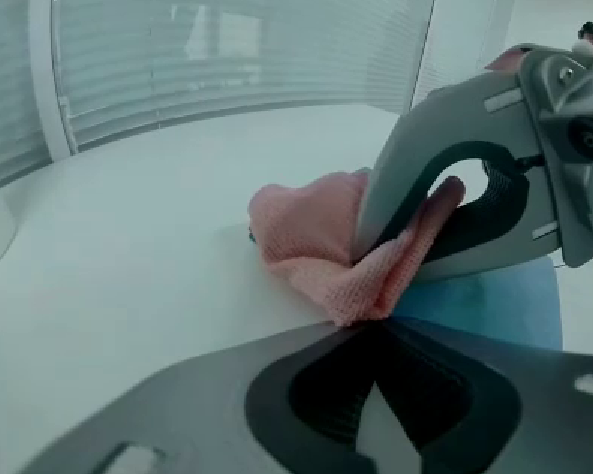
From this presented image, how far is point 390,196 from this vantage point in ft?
0.351

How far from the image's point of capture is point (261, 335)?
0.113 metres

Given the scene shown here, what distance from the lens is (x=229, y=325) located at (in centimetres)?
11.7

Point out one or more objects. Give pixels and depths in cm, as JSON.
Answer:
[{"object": "pink cloth", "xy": [307, 241], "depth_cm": 12.7}]

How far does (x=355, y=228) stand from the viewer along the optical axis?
127 mm

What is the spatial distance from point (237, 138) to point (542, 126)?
1.117ft

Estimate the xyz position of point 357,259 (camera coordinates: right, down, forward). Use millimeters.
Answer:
(35, 14, 129)

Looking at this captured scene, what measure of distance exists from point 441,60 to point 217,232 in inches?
48.61

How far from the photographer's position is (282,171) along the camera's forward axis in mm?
242

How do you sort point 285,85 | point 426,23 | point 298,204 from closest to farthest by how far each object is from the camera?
point 298,204, point 285,85, point 426,23

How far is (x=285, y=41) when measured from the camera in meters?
0.385

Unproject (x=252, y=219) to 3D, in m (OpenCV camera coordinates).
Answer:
(-0.027, -0.011, 0.141)

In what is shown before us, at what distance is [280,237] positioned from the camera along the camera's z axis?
0.429ft

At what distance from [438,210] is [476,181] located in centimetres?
22.5

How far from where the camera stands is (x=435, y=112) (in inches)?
3.18

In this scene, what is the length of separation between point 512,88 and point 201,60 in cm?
45.4

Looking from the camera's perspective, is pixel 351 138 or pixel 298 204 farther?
pixel 351 138

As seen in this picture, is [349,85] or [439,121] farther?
[349,85]
